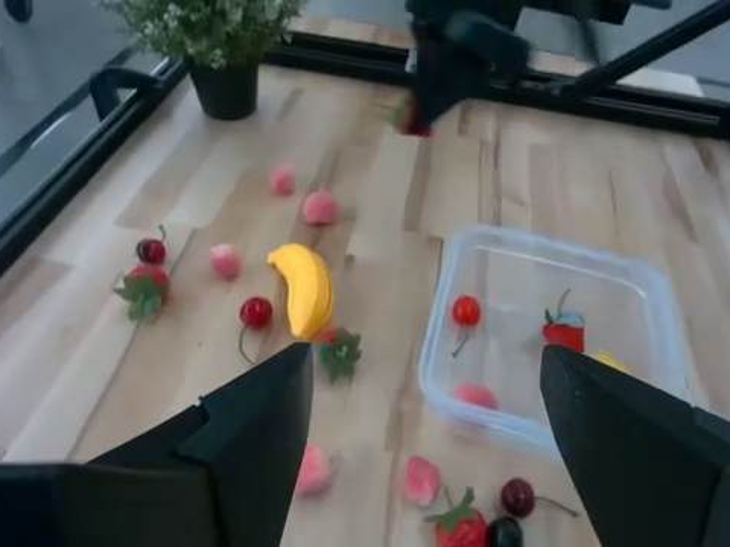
[request] From this camera angle, which side of the cherry at column 256, row 309 should you search to find the strawberry at column 145, row 287: right or left?
A) right
B) left
[reply] B
[request] If the strawberry at column 145, row 287 and the pink berry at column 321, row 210 swapped places, would the strawberry at column 145, row 287 end up farther left in the picture?
A) no
B) yes
[reply] A
